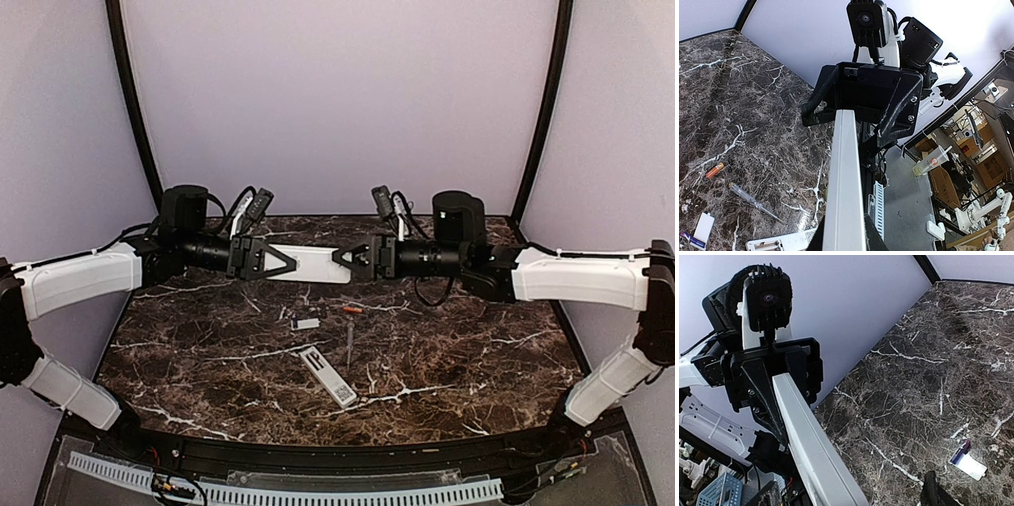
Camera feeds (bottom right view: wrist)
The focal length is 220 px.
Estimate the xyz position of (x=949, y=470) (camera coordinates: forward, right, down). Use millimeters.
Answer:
(303, 160, 140)

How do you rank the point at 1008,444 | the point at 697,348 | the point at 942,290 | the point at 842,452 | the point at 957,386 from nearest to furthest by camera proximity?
the point at 1008,444, the point at 697,348, the point at 957,386, the point at 842,452, the point at 942,290

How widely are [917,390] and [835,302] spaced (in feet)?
1.22

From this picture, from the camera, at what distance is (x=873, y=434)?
1.527ft

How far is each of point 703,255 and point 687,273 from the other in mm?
68

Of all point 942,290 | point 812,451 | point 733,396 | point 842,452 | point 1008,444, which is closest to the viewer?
point 812,451

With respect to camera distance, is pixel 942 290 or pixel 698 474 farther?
pixel 698 474

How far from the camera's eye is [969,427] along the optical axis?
0.32 m

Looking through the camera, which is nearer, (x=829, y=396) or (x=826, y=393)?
(x=829, y=396)

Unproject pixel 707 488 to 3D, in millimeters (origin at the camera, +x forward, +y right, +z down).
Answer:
(740, -585, 454)

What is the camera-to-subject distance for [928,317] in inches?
23.22

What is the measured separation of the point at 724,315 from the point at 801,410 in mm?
191

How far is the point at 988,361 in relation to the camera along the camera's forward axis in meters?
0.37

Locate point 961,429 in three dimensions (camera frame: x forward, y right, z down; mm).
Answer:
(332, 191, 81)

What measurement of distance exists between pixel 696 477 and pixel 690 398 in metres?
0.98

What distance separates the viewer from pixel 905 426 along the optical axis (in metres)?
0.42

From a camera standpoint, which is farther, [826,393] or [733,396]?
[826,393]

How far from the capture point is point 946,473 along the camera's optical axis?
30.5 centimetres

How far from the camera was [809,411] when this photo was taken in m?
0.13

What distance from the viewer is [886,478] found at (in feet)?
1.22

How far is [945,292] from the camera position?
0.60 m

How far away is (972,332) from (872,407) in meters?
0.29

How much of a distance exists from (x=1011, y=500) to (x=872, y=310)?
2.082ft
